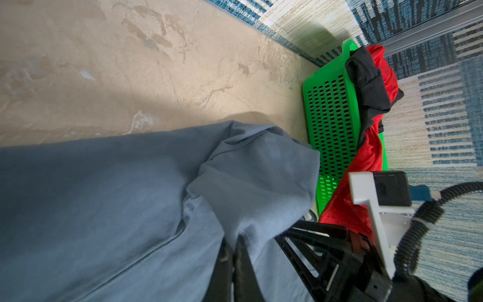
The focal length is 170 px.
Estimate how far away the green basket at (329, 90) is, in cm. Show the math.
Physical size ≈ 9.7 cm
Edges: (307, 127), (360, 125)
Size in pixels = √((360 - 307)² + (127 - 125)²) = 53 px
Depth = focal length · physical size / size in pixels = 170 · 9.7 / 53 = 31.1 cm
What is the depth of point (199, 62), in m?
0.19
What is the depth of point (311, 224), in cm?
22.3
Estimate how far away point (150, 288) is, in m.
0.13
